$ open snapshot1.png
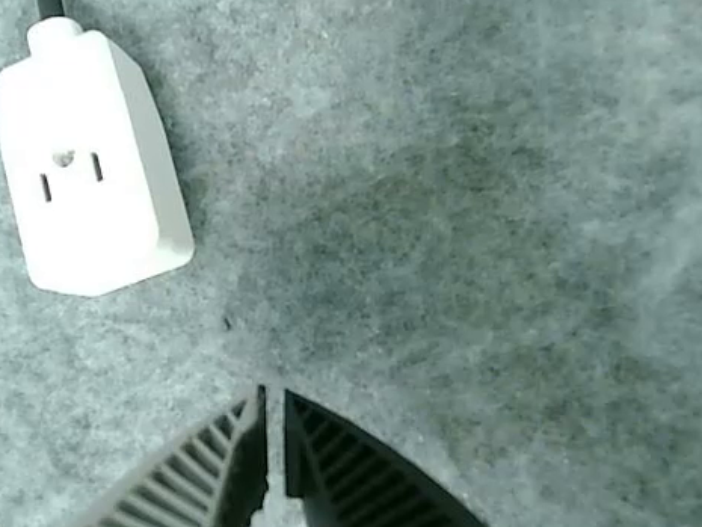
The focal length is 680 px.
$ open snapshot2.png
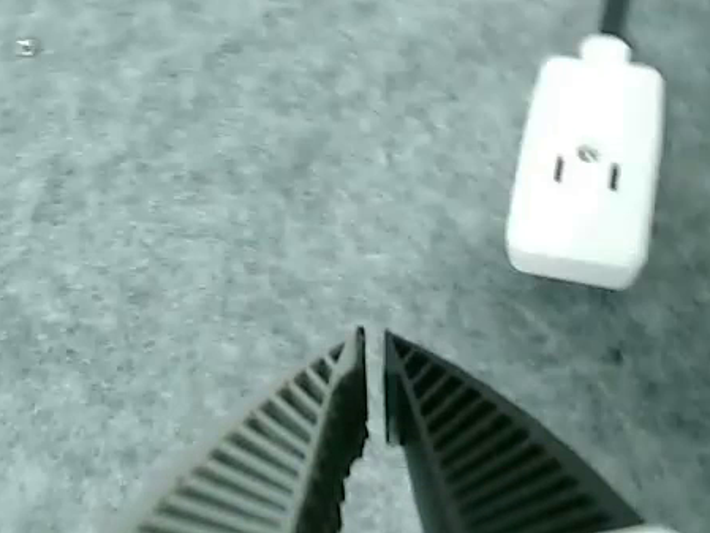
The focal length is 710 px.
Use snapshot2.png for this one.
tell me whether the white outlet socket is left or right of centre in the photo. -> right
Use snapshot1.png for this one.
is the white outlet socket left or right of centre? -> left
